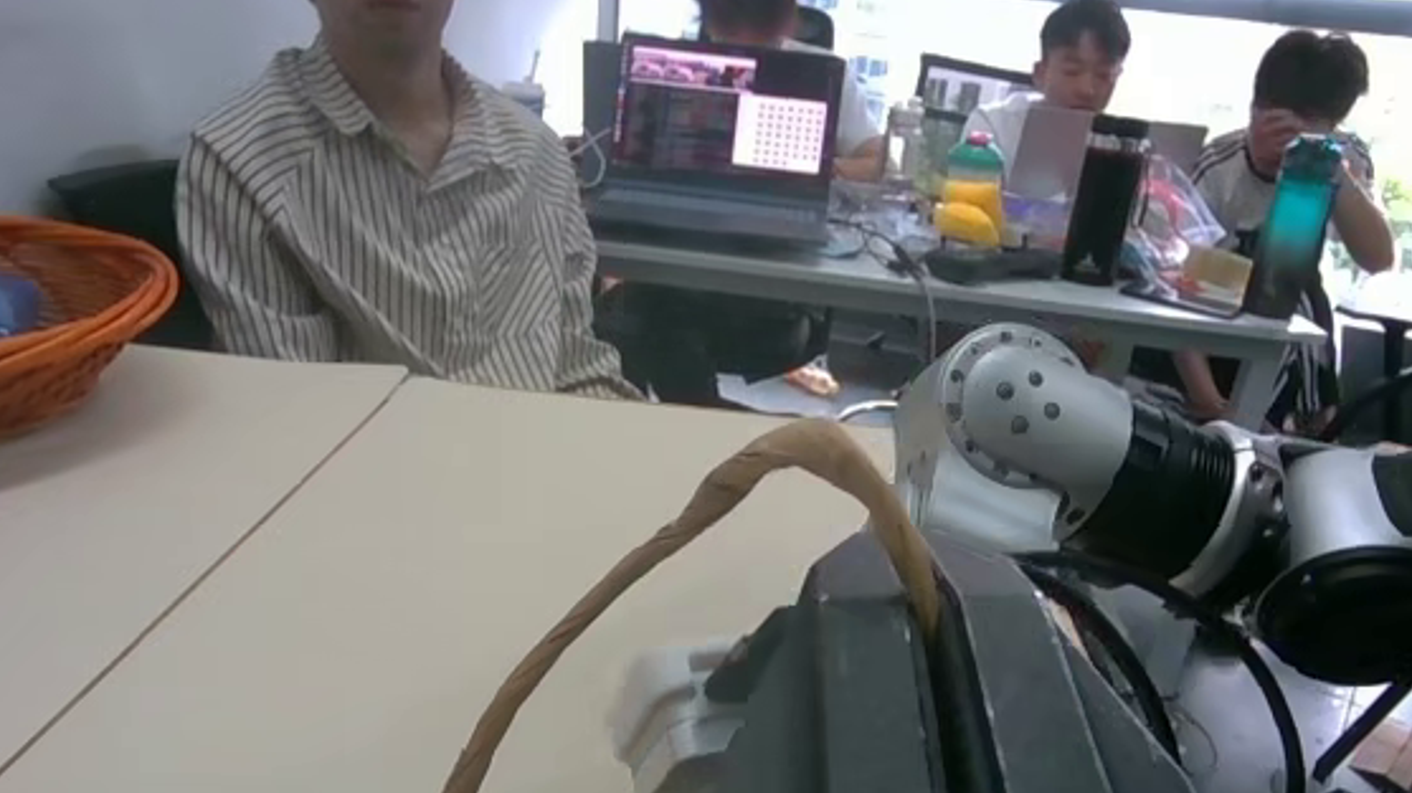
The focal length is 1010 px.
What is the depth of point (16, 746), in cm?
35.8
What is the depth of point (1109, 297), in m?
1.284
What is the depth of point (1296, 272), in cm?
122.7
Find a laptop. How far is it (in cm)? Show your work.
Pixel: (723, 127)
Endpoints: (614, 130), (833, 152)
Apparent span = sqrt((833 - 614)^2 + (152 - 130)^2) = 220 px
True span: about 29.1 cm
Depth = focal length * true span / apparent span = 1010 * 29.1 / 220 = 133.6 cm
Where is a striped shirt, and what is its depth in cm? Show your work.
Pixel: (328, 254)
Endpoints: (178, 185), (588, 236)
Apparent span = sqrt((588 - 178)^2 + (236 - 185)^2) = 413 px
True span: about 36.9 cm
Depth = focal length * true span / apparent span = 1010 * 36.9 / 413 = 90.2 cm
